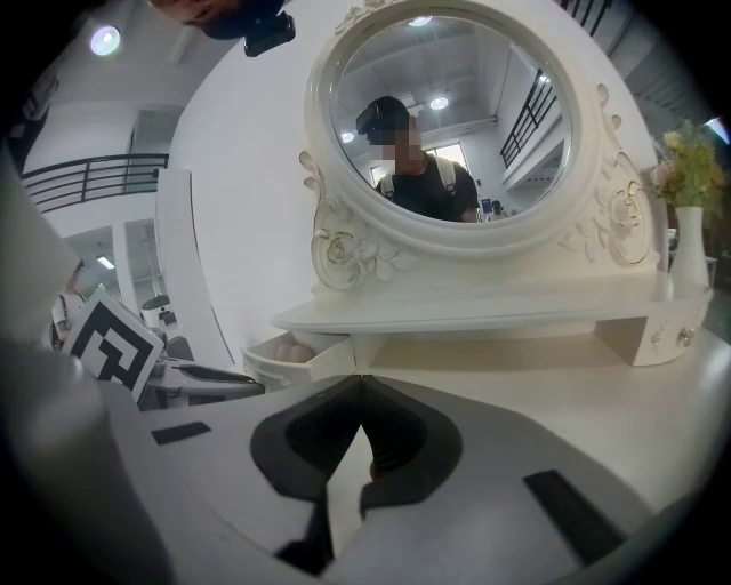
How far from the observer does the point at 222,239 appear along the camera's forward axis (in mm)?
658

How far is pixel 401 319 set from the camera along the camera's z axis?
0.613 ft

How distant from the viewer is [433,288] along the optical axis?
0.269 metres

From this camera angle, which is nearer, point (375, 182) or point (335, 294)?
point (375, 182)

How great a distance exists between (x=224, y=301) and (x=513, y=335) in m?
1.206

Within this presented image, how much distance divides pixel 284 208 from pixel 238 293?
20.55 inches

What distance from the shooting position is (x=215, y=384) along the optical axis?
0.121 meters

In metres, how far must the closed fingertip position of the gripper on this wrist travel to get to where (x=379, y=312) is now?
0.128

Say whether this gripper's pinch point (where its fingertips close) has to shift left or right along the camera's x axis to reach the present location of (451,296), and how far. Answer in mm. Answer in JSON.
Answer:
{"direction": "right", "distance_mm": 134}

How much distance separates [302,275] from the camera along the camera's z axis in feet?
1.513

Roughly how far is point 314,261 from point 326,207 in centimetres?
11.3

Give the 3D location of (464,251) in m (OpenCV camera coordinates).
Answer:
(0.141, -0.056, 0.220)

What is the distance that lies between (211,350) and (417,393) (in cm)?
151.9

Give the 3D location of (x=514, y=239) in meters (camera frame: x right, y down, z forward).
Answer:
(0.202, -0.070, 0.184)

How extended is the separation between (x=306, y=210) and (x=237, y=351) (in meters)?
1.096

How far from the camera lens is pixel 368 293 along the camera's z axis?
33.0 centimetres

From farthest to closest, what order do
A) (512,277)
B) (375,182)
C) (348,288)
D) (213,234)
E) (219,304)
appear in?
(219,304) → (213,234) → (348,288) → (375,182) → (512,277)

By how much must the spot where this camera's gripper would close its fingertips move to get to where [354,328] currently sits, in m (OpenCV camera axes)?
(-0.004, -0.009, 0.094)

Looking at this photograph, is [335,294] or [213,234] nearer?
[335,294]

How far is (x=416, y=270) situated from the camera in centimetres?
27.5

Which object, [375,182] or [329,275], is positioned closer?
[375,182]

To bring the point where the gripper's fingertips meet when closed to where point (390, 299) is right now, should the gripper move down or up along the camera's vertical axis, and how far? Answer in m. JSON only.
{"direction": "up", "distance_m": 0.038}

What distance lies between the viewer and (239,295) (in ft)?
2.296

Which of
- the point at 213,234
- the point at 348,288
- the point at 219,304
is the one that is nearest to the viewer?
the point at 348,288

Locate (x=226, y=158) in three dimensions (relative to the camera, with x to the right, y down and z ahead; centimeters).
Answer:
(-57.5, -55.8, 49.7)

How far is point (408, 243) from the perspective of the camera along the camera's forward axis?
0.837ft

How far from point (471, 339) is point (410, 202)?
247 millimetres
